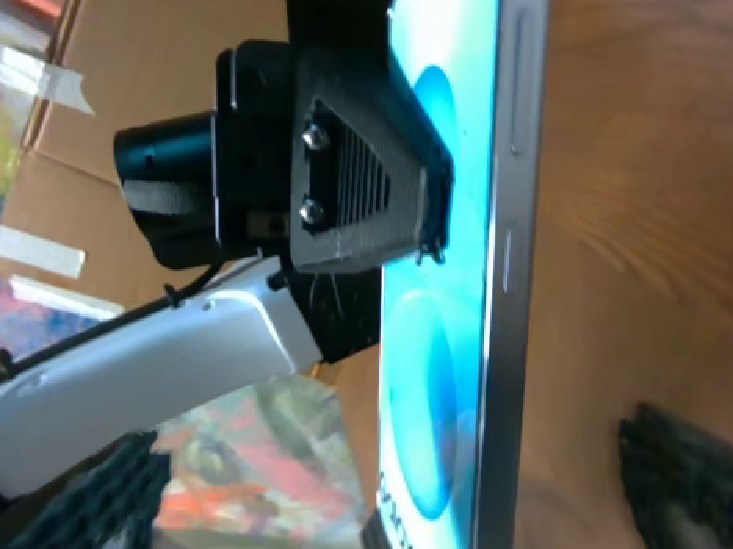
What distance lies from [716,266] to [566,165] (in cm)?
24.3

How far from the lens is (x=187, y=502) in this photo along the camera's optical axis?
3.401ft

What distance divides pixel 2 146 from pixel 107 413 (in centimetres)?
68.6

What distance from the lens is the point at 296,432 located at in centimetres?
102.5

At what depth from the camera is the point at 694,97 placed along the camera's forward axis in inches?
17.79

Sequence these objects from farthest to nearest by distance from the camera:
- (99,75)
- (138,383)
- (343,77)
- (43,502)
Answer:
(99,75), (138,383), (343,77), (43,502)

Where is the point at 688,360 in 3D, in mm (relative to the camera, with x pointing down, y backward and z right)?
(63, -367, 236)

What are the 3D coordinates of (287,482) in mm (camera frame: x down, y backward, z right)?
(434, -1060, -164)

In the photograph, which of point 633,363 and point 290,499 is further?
point 290,499

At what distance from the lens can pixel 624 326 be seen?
429 mm

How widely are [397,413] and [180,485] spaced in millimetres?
1046

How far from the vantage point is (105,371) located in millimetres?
249

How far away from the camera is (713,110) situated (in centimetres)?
42.9

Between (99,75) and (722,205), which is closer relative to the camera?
(722,205)

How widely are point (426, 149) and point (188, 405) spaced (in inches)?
8.64

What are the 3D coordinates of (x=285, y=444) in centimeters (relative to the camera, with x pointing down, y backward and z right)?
(34.5, -103.0, -16.3)

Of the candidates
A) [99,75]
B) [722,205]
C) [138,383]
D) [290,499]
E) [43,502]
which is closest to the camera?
[43,502]

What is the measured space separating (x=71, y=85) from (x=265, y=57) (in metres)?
0.732

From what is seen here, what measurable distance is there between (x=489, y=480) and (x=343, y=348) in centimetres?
18.9

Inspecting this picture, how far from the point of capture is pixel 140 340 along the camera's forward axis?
0.819ft

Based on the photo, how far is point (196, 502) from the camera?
1040 millimetres

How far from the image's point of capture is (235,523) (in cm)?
107.4
